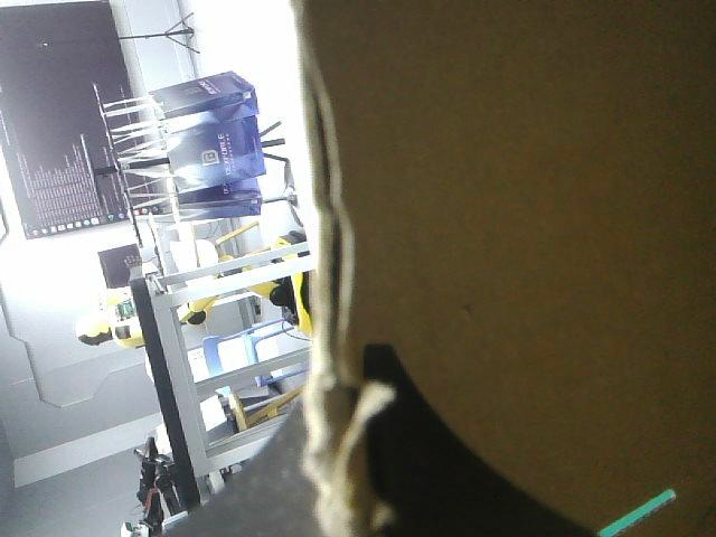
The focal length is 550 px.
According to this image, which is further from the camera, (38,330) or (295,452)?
(38,330)

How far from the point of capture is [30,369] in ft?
16.63

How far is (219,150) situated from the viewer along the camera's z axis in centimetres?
351.2

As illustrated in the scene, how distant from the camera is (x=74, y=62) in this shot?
16.447ft

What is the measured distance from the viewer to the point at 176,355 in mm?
2577

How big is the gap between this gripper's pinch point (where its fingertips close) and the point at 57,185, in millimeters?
5568

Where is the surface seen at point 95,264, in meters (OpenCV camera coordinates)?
(-2.375, 0.216, 5.139)

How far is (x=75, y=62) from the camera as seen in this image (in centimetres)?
501.7

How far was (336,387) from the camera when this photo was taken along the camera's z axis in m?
0.10

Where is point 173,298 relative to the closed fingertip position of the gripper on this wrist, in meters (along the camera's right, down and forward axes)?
(-0.838, 0.235, 2.469)

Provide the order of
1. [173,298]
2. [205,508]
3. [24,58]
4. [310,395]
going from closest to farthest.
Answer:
1. [205,508]
2. [310,395]
3. [173,298]
4. [24,58]

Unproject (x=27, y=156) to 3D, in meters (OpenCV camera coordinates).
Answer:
(-2.856, -0.747, 4.902)

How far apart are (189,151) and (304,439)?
3.58 m

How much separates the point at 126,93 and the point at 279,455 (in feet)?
18.65

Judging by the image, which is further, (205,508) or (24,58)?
(24,58)

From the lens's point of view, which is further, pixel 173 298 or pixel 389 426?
pixel 173 298

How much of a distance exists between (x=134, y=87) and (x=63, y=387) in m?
2.87

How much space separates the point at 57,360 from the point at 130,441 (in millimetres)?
1044

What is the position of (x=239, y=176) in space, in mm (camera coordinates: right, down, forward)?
(-730, -419, 3566)

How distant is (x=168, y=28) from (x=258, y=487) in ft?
19.21

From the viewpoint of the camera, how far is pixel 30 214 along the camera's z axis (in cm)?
493.7

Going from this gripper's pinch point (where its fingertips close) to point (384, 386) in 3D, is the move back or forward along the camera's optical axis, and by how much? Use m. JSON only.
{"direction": "back", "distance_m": 0.024}

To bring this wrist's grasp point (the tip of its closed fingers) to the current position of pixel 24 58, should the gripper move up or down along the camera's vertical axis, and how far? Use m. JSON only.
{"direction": "up", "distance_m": 1.625}

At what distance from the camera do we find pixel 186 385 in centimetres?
257.7

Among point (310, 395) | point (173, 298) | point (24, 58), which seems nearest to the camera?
point (310, 395)

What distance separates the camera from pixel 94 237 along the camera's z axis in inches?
201.78

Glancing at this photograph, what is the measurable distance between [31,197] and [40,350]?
1381 mm
